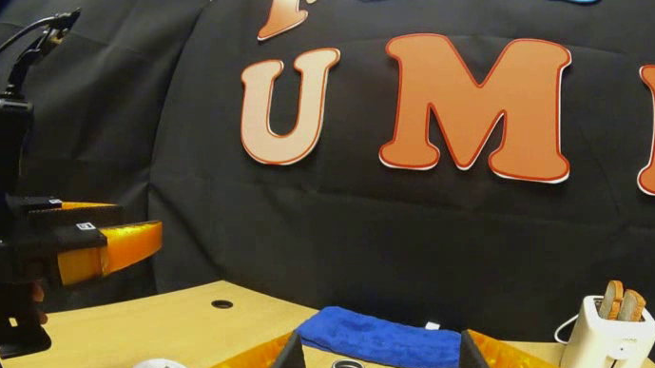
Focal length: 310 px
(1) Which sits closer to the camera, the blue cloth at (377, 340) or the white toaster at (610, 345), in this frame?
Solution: Looking at the blue cloth at (377, 340) and the white toaster at (610, 345), the camera sits closer to the white toaster.
